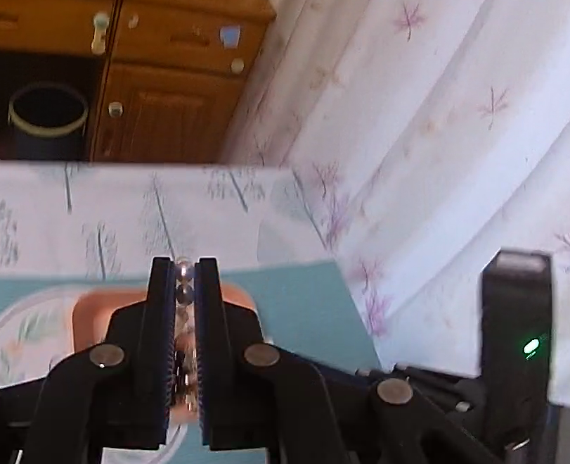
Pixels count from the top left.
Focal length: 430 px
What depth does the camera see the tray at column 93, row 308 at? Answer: 39.8 cm.
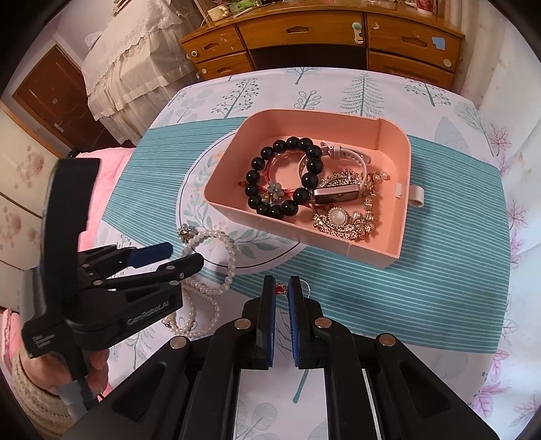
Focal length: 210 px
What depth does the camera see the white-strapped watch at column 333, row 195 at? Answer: 17.3 cm.
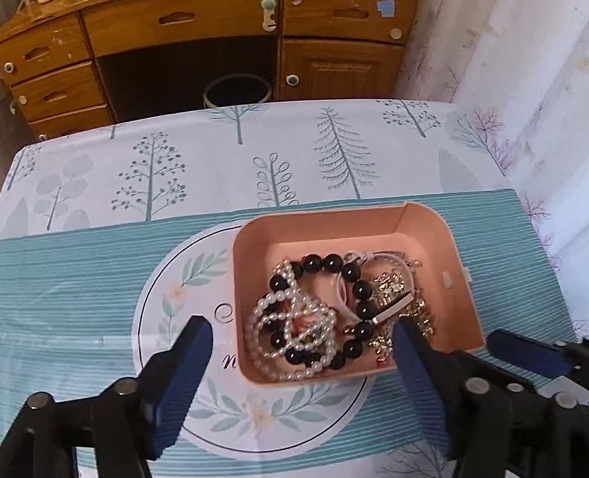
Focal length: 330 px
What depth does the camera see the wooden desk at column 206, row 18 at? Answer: 62.8 cm.
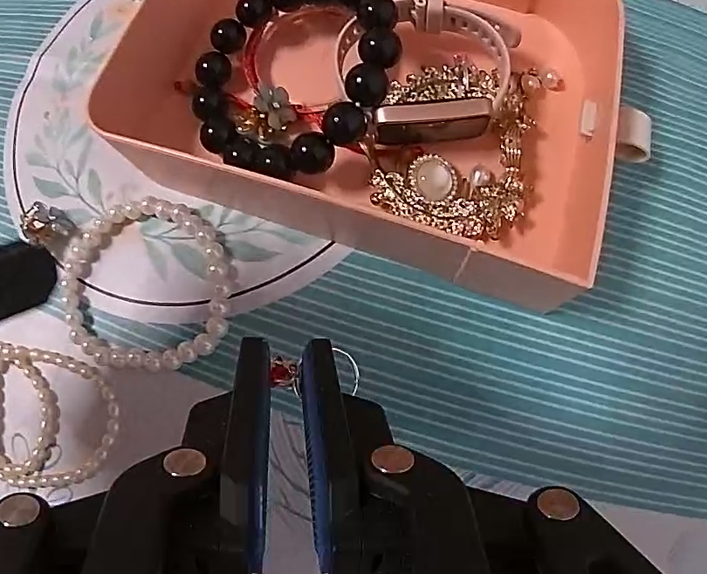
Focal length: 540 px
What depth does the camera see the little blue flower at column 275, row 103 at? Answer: 19.1 cm.
